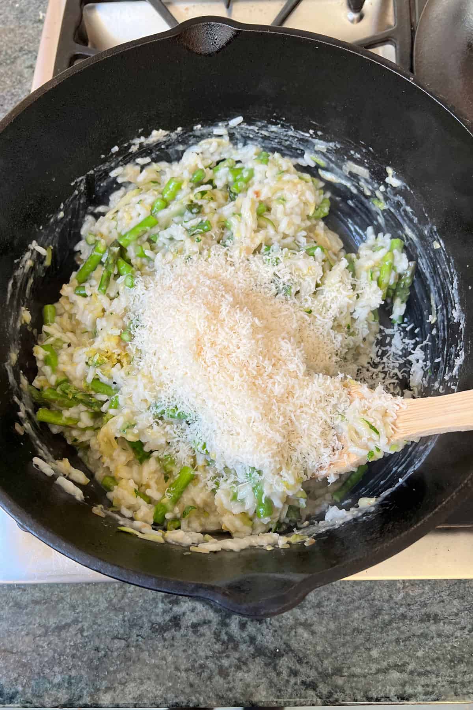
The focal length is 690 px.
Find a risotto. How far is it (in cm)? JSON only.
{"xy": [216, 344], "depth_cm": 36.8}
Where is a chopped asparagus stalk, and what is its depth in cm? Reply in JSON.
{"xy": [173, 494], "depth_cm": 37.3}
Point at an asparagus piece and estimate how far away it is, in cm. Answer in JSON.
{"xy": [403, 292], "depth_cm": 42.8}
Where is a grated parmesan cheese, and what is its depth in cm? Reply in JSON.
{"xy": [243, 363], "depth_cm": 36.4}
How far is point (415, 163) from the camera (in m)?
0.399
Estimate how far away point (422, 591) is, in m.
0.391
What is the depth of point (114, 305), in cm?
40.6
